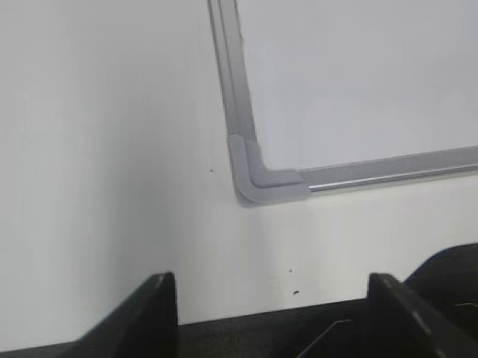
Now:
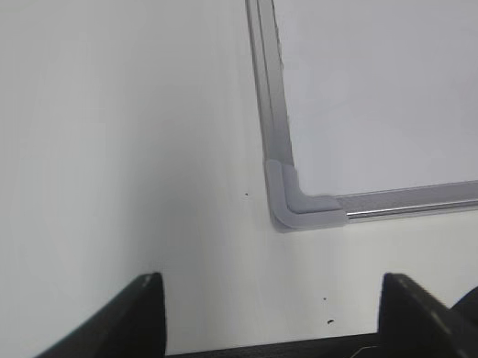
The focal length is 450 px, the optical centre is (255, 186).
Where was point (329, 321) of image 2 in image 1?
[295, 292]
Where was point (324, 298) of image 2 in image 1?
[289, 270]
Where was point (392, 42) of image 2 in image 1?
[350, 17]
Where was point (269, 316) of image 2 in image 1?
[236, 288]
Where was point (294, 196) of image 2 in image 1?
[258, 171]
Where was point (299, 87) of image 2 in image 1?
[260, 64]
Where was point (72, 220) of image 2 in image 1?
[35, 202]
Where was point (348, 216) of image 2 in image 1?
[310, 189]
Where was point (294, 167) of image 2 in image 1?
[257, 143]
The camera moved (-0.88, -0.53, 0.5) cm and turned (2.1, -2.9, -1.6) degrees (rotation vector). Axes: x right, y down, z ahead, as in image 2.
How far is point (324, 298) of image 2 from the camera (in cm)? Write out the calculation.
In image 1: (289, 270)
Lens distortion: small
Without the rotation = (289, 270) rotated by (-2.1, 2.9, 1.6) degrees = (310, 289)
Disparity in x = 310 - 324 = -14 px
Pixels from centre = 310 - 255 = 55 px
Depth = (focal length * move right - pixels from centre * move ahead) / disparity = (450 * (-0.88) - 55 * 0.5) / (-14) = (-396 - 27.5) / (-14) = -423.5 / (-14) = 30.2 cm
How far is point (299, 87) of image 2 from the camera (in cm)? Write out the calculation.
In image 1: (260, 64)
Lens distortion: small
Without the rotation = (260, 64) rotated by (-2.1, 2.9, 1.6) degrees = (286, 82)
Disparity in x = 286 - 299 = -13 px
Pixels from centre = 286 - 255 = 31 px
Depth = (focal length * move right - pixels from centre * move ahead) / disparity = (450 * (-0.88) - 31 * 0.5) / (-13) = (-396 - 15.5) / (-13) = -411.5 / (-13) = 31.7 cm
